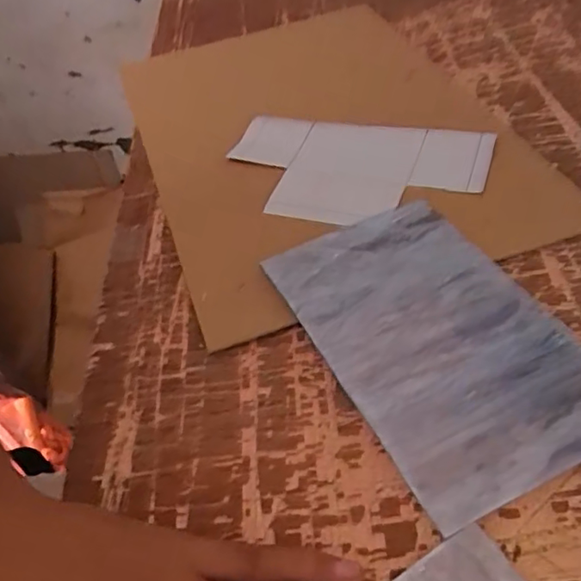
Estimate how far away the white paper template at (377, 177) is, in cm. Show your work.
Endpoints: (227, 157), (487, 176)
Real size ≈ 17.0 cm
Size in pixels = √((487 − 227)² + (176 − 157)²) = 261 px
Focal length ≈ 580 px
Distance from the camera = focal length × real size ÷ size in pixels = 580 × 17.0 ÷ 261 = 37.8 cm
